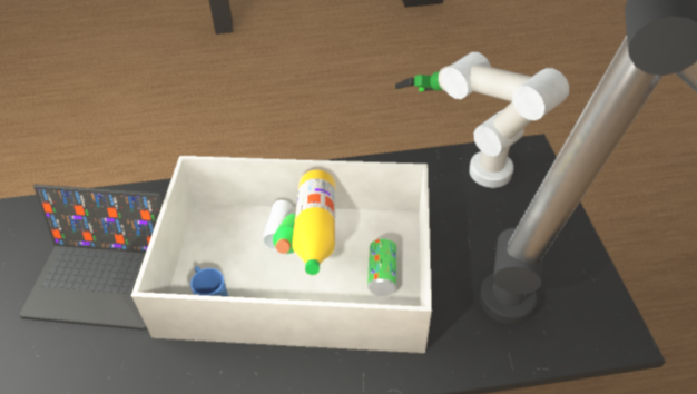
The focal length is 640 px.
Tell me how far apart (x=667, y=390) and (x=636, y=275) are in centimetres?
44.1

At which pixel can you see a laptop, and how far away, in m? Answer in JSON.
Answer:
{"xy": [92, 255], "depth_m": 1.544}

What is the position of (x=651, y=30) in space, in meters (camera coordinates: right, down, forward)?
(0.401, -0.220, 0.842)

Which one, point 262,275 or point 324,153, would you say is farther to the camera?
point 324,153

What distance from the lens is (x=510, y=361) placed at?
4.459 feet

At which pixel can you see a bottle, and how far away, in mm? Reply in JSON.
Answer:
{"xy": [315, 219], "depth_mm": 1328}

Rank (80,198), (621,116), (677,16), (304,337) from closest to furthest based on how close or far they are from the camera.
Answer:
1. (677,16)
2. (621,116)
3. (304,337)
4. (80,198)

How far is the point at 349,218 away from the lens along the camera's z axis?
162.1cm

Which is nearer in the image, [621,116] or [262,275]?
[621,116]

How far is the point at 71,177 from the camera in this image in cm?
273.4

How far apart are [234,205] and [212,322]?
400 mm

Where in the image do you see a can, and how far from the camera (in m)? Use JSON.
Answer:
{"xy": [382, 267], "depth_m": 1.439}

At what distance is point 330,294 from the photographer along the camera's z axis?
4.829ft

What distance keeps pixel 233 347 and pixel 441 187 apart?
68.1cm

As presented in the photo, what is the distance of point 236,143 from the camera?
9.383 feet

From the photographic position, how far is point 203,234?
1.59m

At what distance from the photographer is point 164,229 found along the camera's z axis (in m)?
1.43

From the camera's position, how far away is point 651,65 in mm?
879

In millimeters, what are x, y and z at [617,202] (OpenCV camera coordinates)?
(1087, 20, 2592)

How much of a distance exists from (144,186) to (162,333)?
481 millimetres
